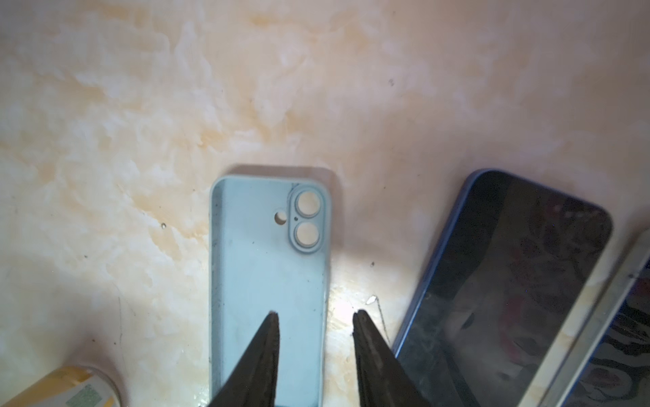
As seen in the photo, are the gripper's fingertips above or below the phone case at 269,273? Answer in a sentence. The gripper's fingertips appear below the phone case at 269,273 in the photo.
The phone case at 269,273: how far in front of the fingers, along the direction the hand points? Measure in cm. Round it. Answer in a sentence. The gripper's remaining advance to be level with the phone case at 269,273 is 5 cm.
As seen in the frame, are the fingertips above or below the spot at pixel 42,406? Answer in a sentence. In the frame, the fingertips are above the spot at pixel 42,406.
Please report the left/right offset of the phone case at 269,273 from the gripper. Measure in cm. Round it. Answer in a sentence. To line the gripper up with the phone case at 269,273, it needs to move 3 cm to the left.
